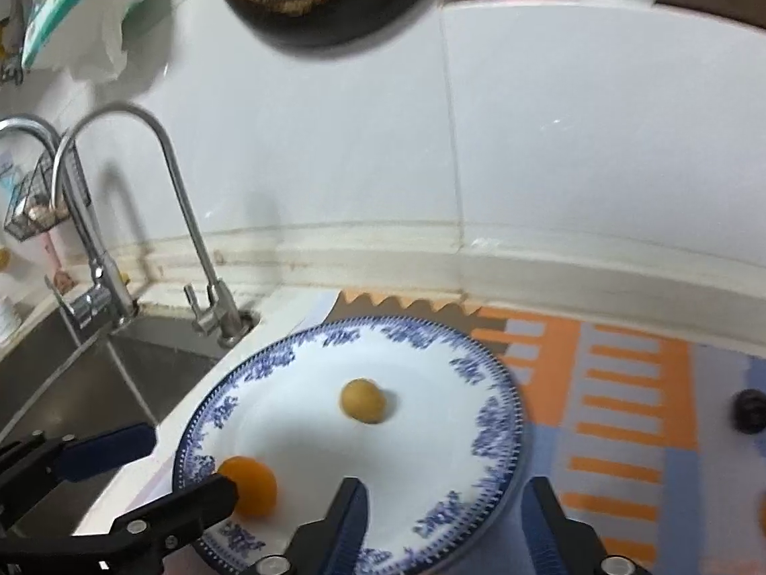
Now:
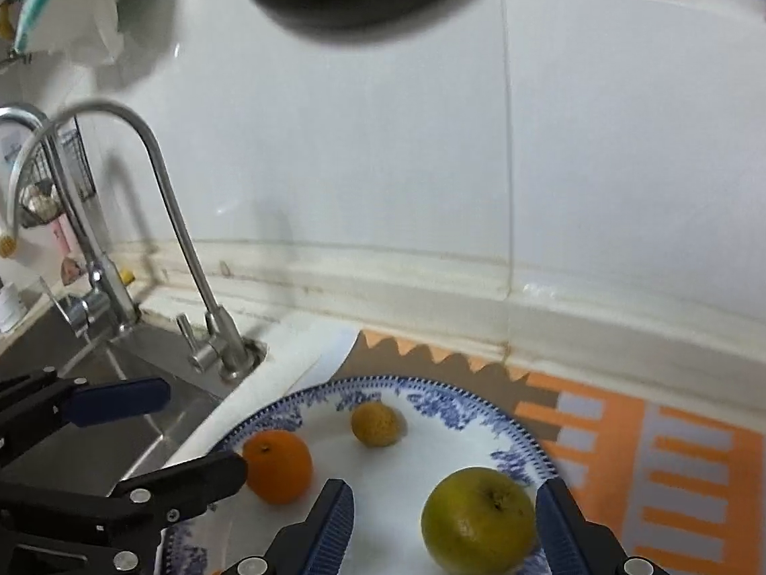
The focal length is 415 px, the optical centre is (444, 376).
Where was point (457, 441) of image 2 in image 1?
[422, 357]
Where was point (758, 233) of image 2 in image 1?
[658, 173]
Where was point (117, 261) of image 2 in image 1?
[116, 261]
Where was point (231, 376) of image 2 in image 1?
[228, 341]
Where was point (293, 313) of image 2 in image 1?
[281, 288]
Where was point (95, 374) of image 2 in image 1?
[96, 367]
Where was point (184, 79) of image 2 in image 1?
[182, 92]
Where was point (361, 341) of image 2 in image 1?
[341, 300]
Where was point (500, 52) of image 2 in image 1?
[440, 57]
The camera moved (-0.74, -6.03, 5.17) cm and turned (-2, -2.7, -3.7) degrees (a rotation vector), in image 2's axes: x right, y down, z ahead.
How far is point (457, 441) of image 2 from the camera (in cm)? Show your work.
Same point in image 1: (422, 357)
Lens distortion: small
With the camera's turn undone = (422, 357) rotated by (2, 2.7, 3.7) degrees = (443, 342)
Disparity in y = 342 - 441 = -99 px
Pixels from centre = 342 - 376 = -34 px
Depth = (focal length * move down - pixels from centre * move ahead) / disparity = (415 * (-6.03) - (-34) * 5.17) / (-99) = (-2502.45 - (-175.78)) / (-99) = -2326.67 / (-99) = 23.5 cm
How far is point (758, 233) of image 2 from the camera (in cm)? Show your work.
Same point in image 1: (658, 173)
Lens distortion: too large to triangulate
Depth ≈ 17.7 cm
